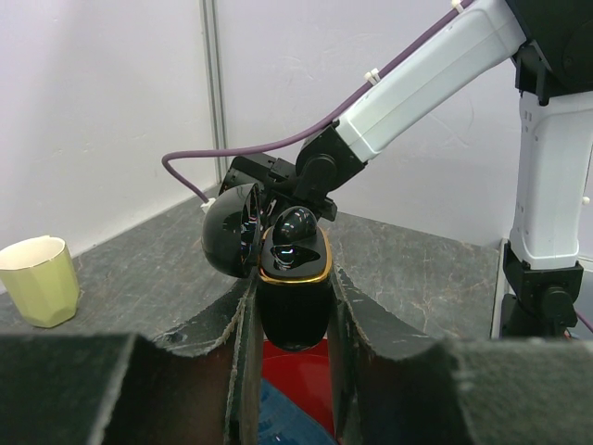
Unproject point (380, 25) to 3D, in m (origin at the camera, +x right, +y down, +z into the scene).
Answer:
(0.153, -0.386, 0.700)

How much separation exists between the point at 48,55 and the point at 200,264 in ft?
1.41

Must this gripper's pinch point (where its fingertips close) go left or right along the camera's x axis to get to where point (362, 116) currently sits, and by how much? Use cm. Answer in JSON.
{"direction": "right", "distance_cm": 6.1}

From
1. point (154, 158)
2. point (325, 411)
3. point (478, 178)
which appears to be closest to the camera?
point (325, 411)

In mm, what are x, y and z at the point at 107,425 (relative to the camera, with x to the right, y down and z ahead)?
(-16, 17, 30)

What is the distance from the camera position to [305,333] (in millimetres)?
110

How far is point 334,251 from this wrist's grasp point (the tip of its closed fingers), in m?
0.56

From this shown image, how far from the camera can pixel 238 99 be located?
921mm

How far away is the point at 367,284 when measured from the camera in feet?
2.03

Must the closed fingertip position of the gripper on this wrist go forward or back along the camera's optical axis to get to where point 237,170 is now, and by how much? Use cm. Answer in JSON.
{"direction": "forward", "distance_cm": 26.1}

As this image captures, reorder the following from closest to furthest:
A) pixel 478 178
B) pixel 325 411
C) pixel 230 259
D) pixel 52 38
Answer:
pixel 230 259 < pixel 325 411 < pixel 52 38 < pixel 478 178

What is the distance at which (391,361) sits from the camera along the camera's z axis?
0.04 metres

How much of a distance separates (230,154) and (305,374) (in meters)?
0.28

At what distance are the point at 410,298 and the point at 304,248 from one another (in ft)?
1.68

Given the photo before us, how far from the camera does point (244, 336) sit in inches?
3.20

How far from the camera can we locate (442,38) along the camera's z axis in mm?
319

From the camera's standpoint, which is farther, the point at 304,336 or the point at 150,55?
the point at 150,55

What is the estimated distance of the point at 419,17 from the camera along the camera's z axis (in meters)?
0.66

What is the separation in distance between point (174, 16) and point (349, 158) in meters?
0.65

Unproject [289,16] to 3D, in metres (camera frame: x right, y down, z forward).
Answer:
(-0.027, -0.447, 0.774)

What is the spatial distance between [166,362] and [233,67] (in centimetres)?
95.1

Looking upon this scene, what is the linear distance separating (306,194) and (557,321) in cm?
33.6

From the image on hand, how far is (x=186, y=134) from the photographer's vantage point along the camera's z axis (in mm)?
897

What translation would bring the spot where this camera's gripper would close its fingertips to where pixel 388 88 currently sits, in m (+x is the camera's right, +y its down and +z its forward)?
(0.084, -0.147, 0.193)

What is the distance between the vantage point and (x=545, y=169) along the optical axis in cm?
35.9

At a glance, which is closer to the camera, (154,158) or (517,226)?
(517,226)

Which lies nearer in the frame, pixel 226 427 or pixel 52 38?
pixel 226 427
